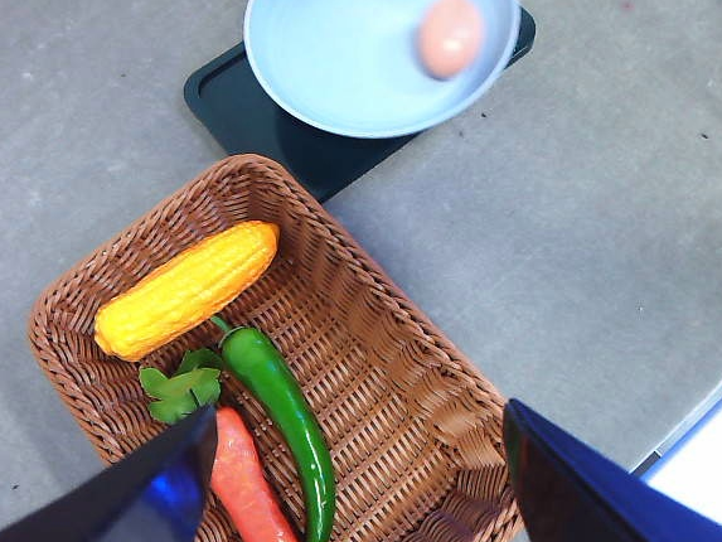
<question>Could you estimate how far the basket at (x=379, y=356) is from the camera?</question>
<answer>The camera is 38.2 cm from the basket at (x=379, y=356).</answer>
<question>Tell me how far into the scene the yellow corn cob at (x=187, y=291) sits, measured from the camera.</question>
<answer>About 37.4 cm.</answer>
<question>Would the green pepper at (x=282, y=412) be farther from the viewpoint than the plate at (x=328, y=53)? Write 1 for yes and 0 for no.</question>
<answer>0</answer>
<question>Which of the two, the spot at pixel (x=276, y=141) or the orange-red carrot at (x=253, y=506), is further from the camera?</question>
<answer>The spot at pixel (x=276, y=141).</answer>
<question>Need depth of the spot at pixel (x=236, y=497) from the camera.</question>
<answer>Depth: 33.8 cm.</answer>
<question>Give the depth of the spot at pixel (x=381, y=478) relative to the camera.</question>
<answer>That's 36.5 cm.</answer>
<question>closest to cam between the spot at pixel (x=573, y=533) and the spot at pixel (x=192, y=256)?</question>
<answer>The spot at pixel (x=573, y=533) is nearer.</answer>
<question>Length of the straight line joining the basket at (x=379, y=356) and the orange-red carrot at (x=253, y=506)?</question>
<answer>Just about 12.0 cm.</answer>
